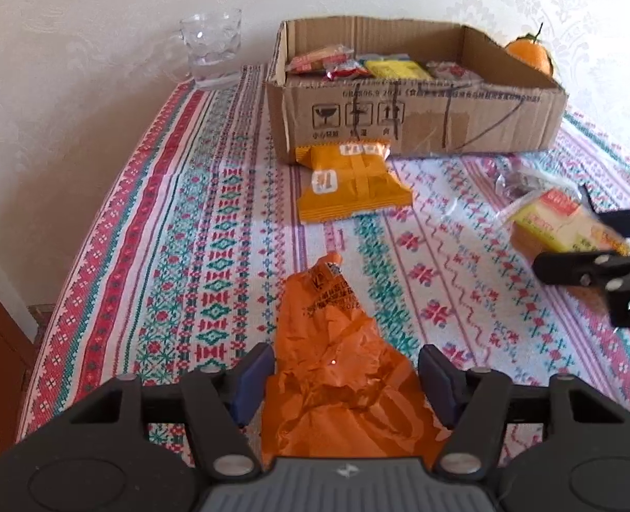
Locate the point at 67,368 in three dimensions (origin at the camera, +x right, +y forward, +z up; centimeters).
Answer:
(-13.5, 17.0, -5.9)

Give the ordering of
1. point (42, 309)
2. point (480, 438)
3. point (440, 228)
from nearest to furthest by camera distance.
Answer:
point (480, 438) → point (440, 228) → point (42, 309)

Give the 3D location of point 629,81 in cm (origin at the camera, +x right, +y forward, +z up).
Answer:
(61.8, 51.6, 35.8)

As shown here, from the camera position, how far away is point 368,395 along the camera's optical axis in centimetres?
12.3

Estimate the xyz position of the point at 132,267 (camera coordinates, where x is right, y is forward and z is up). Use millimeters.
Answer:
(-116, 226, -7)

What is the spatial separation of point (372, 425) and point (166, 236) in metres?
0.188

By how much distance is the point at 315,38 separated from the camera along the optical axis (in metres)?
0.441

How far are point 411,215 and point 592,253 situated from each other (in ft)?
0.419

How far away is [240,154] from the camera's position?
31.9 centimetres

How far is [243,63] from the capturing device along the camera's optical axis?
50.2 cm

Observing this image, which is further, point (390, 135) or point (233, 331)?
point (390, 135)

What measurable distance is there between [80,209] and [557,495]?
0.763m

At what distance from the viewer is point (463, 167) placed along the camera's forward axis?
298 mm

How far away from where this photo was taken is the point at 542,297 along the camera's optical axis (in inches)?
7.66

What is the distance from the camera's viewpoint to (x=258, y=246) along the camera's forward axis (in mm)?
235

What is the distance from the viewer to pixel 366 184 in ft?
0.779

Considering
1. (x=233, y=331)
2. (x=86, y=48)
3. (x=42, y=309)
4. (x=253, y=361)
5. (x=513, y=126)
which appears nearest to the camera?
(x=253, y=361)

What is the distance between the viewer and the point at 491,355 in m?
0.171

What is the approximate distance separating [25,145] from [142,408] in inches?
27.09

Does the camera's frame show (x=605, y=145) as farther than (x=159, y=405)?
Yes

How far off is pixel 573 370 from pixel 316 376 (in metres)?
0.135

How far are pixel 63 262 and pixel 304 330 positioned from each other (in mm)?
770
